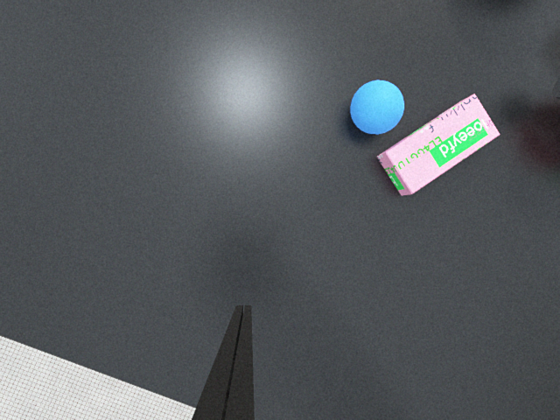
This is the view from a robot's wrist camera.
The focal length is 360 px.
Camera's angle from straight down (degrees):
5°
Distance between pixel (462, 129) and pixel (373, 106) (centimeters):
8 centimetres
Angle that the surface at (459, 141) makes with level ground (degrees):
0°
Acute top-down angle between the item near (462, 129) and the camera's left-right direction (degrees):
33°
